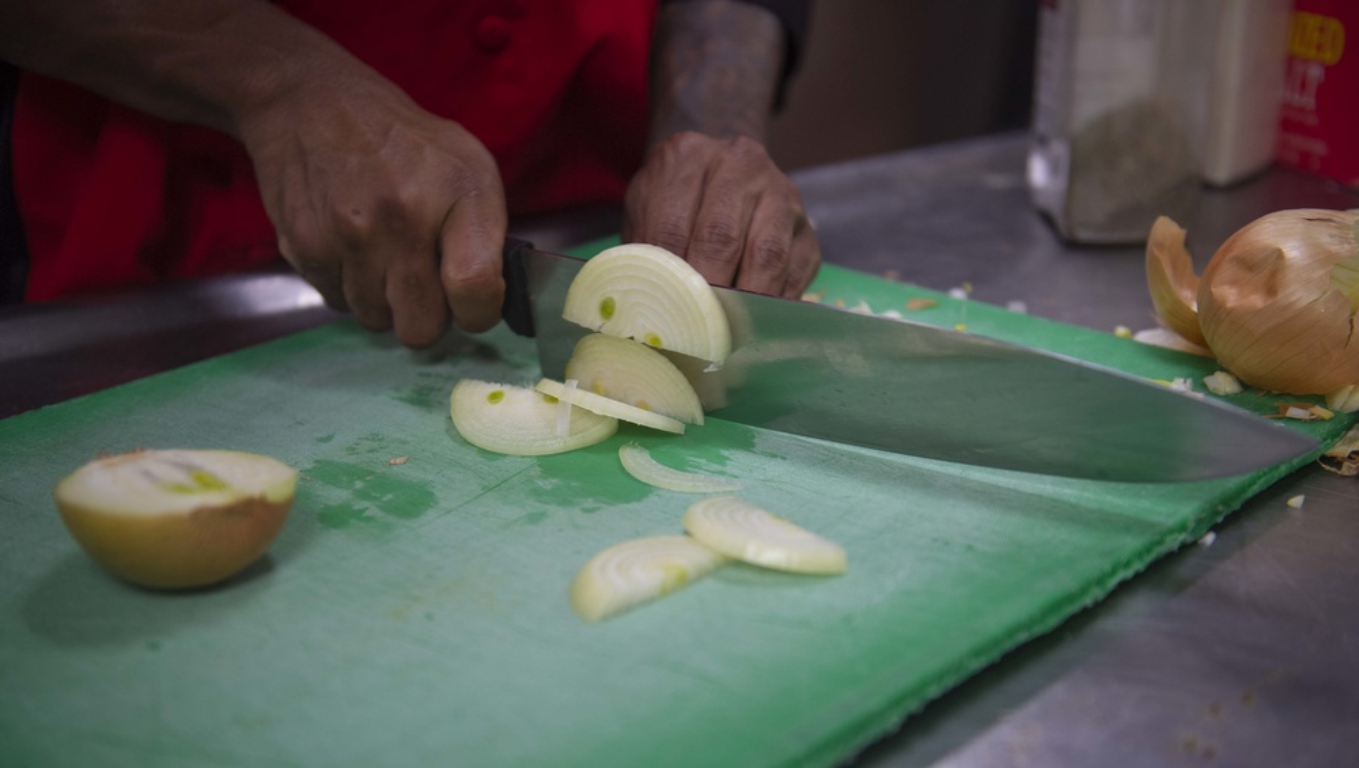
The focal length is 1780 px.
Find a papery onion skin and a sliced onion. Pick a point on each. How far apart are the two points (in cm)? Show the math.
Papery onion skin: at (1173, 280), depth ≈ 65.3 cm
Sliced onion: at (650, 302), depth ≈ 59.8 cm
Offset in the image plane ≈ 19.2 cm
Depth offset = 65.3 - 59.8 = 5.5 cm
Total distance = sqrt(offset in the image plane^2 + depth offset^2) = sqrt(19.2^2 + 5.5^2) = 20.0 cm
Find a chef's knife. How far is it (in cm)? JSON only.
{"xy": [928, 392], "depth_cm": 57.9}
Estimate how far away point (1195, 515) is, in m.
0.542
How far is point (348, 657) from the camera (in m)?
0.494
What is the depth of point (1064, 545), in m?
0.534
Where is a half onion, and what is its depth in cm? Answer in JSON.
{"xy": [175, 513], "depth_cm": 49.7}
